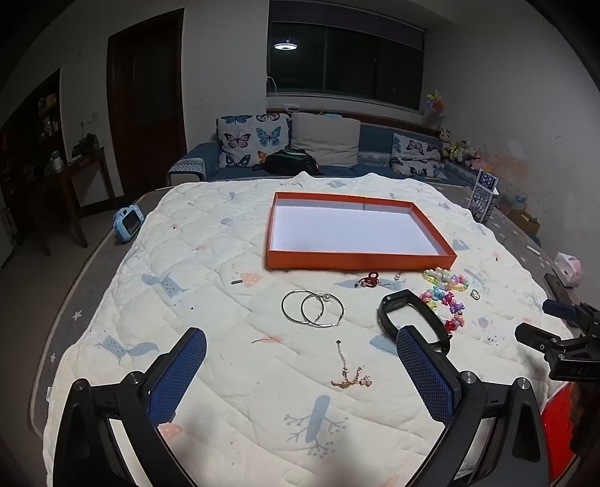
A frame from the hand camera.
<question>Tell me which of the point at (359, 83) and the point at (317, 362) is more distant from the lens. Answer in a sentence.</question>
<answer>Of the pair the point at (359, 83) and the point at (317, 362), the one farther out is the point at (359, 83).</answer>
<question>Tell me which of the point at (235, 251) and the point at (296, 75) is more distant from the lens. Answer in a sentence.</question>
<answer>Of the pair the point at (235, 251) and the point at (296, 75), the one farther out is the point at (296, 75).</answer>
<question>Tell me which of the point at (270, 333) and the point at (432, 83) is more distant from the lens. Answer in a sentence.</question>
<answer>Of the pair the point at (270, 333) and the point at (432, 83), the one farther out is the point at (432, 83).</answer>
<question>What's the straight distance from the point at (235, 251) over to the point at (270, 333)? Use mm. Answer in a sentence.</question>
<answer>The estimated distance from the point at (270, 333) to the point at (235, 251) is 154 millimetres.</answer>
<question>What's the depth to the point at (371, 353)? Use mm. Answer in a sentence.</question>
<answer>From the look of it, the point at (371, 353) is 220 millimetres from the camera.</answer>
